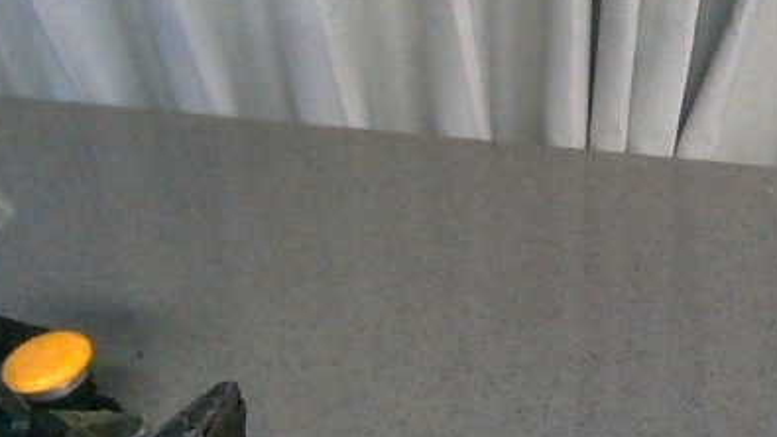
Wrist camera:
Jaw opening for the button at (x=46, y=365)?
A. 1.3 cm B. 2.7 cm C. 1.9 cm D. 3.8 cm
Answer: D
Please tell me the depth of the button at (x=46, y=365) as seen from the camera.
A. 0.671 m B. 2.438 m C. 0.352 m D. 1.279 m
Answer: C
